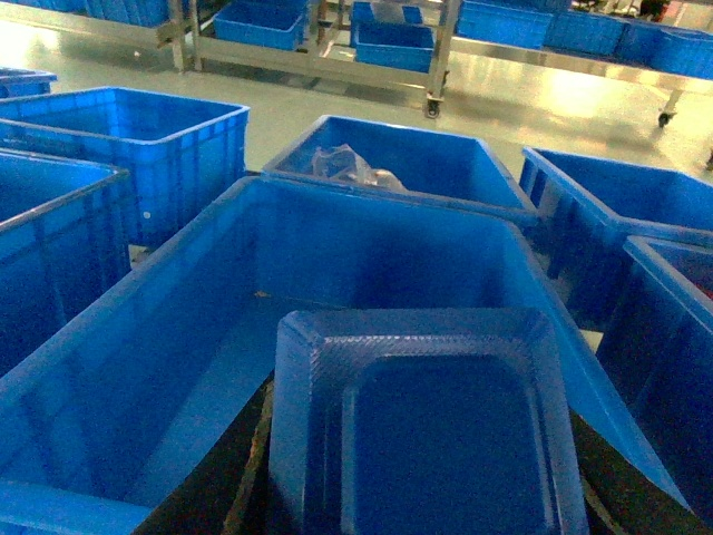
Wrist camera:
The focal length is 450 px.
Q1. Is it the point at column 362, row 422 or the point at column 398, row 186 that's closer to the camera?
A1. the point at column 362, row 422

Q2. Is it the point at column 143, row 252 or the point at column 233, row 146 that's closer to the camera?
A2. the point at column 143, row 252

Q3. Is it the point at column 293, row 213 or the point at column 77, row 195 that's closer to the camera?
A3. the point at column 77, row 195

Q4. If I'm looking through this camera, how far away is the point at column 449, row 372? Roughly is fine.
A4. 0.07 m

